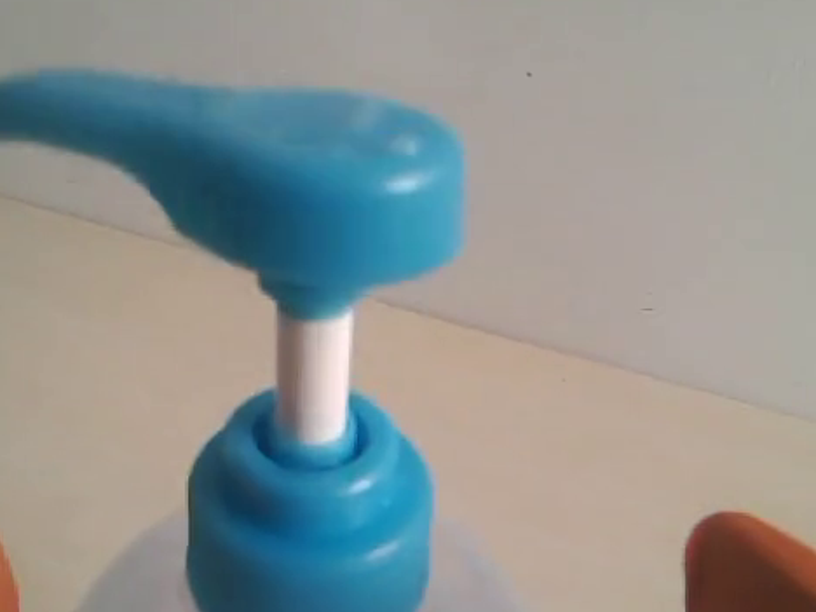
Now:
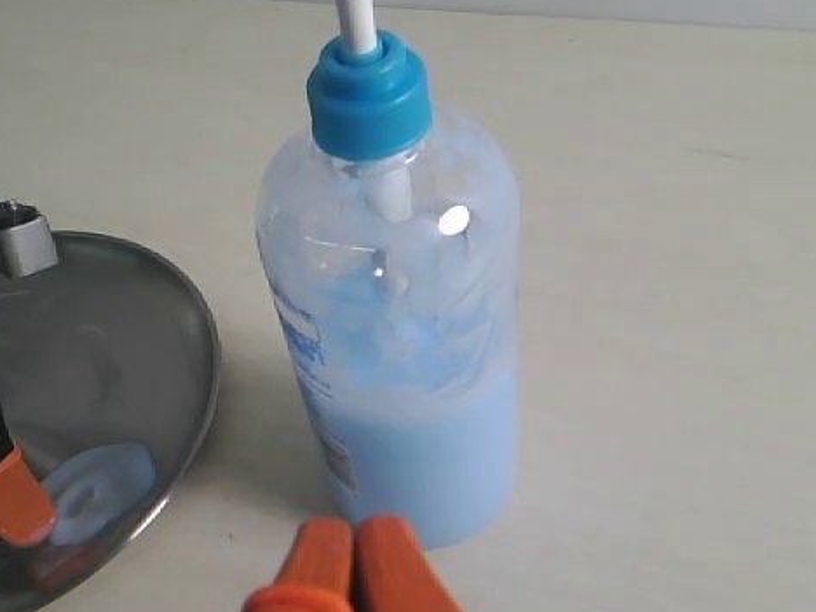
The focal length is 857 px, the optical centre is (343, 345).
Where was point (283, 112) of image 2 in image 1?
[216, 399]
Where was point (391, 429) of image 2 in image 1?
out of view
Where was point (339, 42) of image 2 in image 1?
[270, 405]
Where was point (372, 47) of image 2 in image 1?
[335, 435]
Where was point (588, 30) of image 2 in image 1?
[587, 372]
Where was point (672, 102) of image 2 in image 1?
[690, 479]
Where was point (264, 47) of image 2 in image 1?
[212, 319]
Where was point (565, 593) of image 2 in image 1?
out of view
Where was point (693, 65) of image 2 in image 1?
[712, 438]
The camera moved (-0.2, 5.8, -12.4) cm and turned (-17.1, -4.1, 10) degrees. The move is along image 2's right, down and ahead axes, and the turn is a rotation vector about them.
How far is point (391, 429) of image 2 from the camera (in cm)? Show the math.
In image 1: out of view, so can't triangulate
Depth ~ 30.6 cm
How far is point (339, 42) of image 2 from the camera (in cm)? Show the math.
In image 1: (270, 405)
Lens distortion: small
Corrected for the turn = (270, 405) rotated by (17.1, 4.1, -10) degrees = (320, 154)
Shift in y = 154 - 42 = 112 px
Pixels from centre = 154 - 345 = -191 px
Depth = (focal length * move down - pixels from centre * move ahead) / shift = (857 * 5.8 - (-191) * (-12.4)) / 112 = (4970.6 - 2368.4) / 112 = 2602.2 / 112 = 23.2 cm
